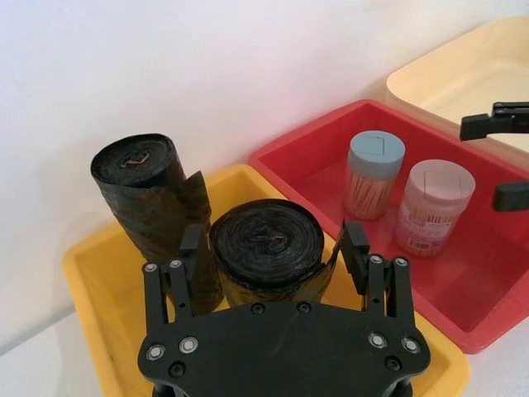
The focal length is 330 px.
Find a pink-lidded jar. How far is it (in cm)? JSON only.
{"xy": [440, 189], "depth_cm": 26.1}
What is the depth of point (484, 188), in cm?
31.1
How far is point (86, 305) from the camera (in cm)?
22.6
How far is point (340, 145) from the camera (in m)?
0.401
